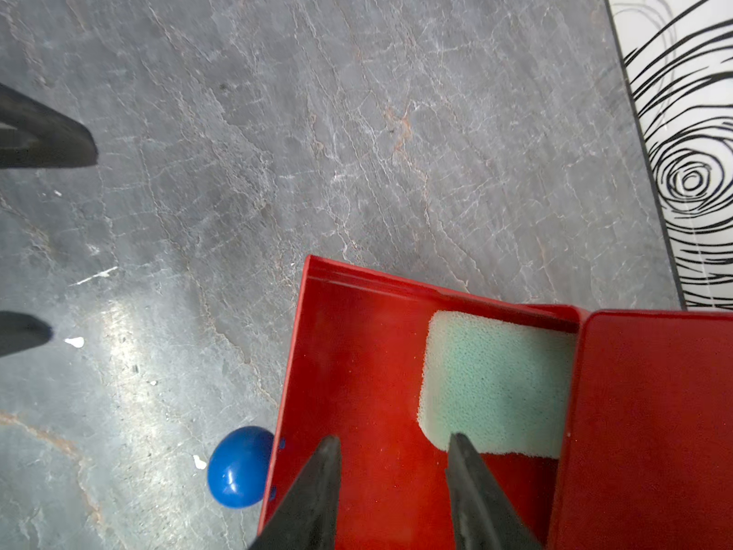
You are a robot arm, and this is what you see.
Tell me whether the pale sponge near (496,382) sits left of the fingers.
nope
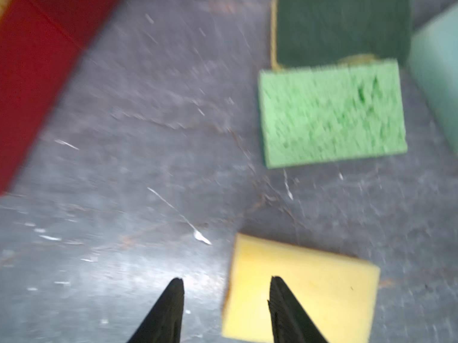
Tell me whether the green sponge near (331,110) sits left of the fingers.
nope
